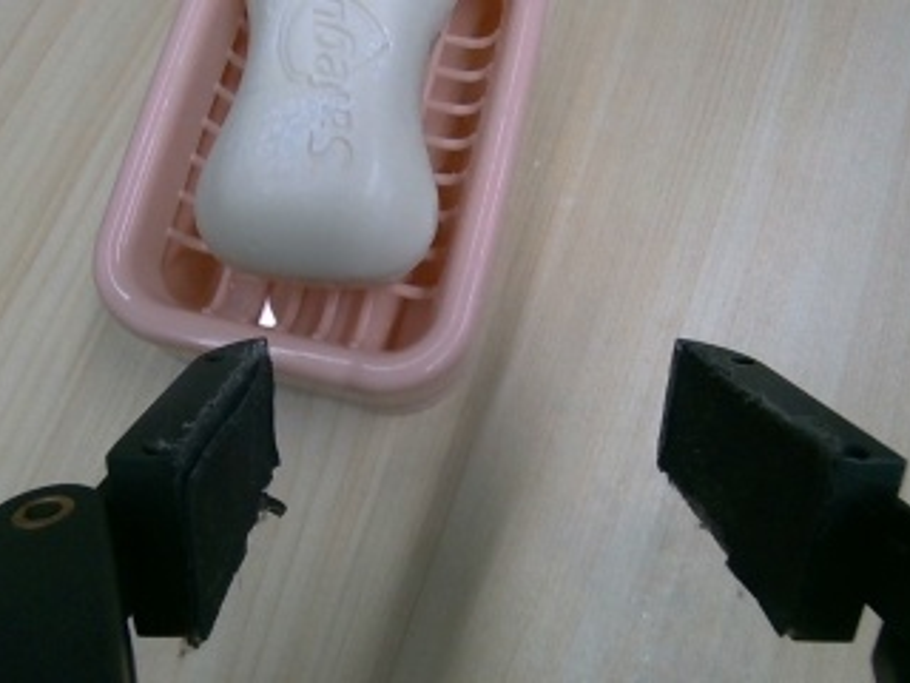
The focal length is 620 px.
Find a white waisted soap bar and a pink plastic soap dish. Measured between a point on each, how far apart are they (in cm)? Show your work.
White waisted soap bar: at (317, 186), depth ≈ 11.8 cm
Pink plastic soap dish: at (371, 331), depth ≈ 15.5 cm
Difference across the image ≈ 2.8 cm
Depth difference = 15.5 − 11.8 = 3.7 cm
Total distance = √(difference across the image² + depth difference²) = √(2.8² + 3.7²) = 4.6 cm
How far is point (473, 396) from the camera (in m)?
0.157
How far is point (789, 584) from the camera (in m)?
0.072
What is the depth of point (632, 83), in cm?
17.3
